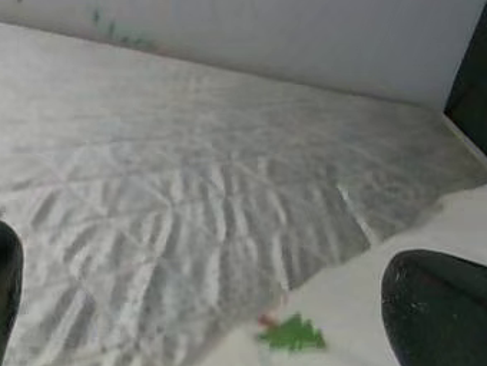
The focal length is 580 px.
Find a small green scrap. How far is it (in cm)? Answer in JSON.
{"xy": [290, 336], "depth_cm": 36.0}
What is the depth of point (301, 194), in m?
0.835
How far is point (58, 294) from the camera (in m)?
0.543
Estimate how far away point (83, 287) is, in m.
0.558
